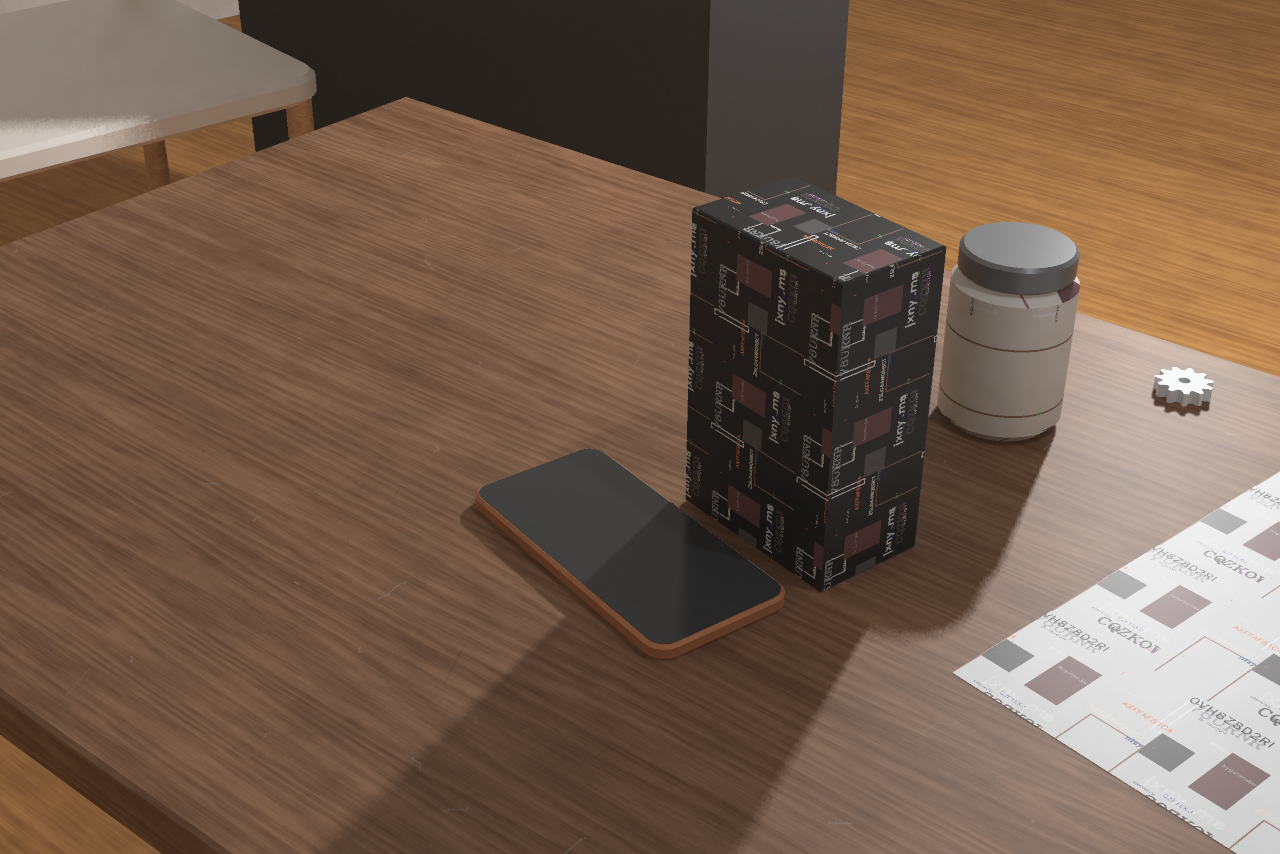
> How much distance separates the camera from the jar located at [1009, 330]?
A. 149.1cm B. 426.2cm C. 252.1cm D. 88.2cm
D
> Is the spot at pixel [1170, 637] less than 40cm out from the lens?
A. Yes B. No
B
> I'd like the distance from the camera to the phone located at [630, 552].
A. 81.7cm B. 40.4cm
A
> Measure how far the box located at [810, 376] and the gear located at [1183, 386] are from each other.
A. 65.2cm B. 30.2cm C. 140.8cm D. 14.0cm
B
